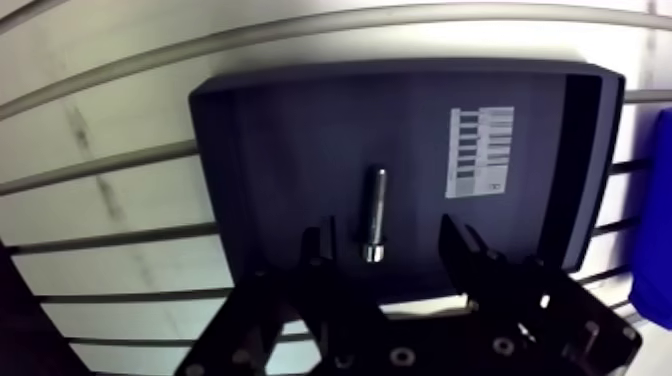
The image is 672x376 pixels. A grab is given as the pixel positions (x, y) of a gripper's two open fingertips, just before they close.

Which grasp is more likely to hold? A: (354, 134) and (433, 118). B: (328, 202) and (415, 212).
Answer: B

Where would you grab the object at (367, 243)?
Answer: [[343, 208], [405, 212]]

